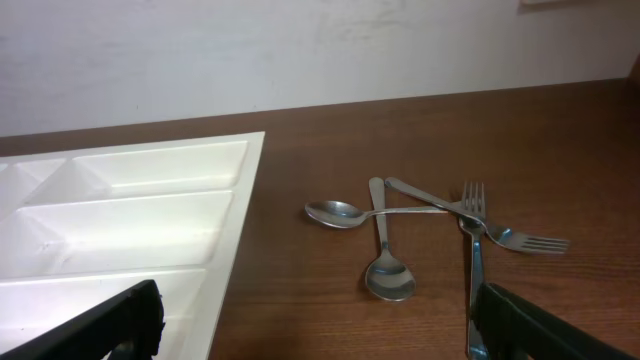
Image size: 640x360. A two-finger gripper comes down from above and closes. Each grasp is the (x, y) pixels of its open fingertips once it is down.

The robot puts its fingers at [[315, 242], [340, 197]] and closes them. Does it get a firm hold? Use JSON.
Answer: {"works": true}

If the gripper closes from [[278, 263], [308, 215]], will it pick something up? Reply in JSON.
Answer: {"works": false, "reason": "finger_hits_object"}

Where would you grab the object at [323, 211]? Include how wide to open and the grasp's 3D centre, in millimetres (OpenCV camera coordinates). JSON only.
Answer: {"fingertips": [[329, 246], [341, 198]], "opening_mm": 74, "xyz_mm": [20, 44, 346]}

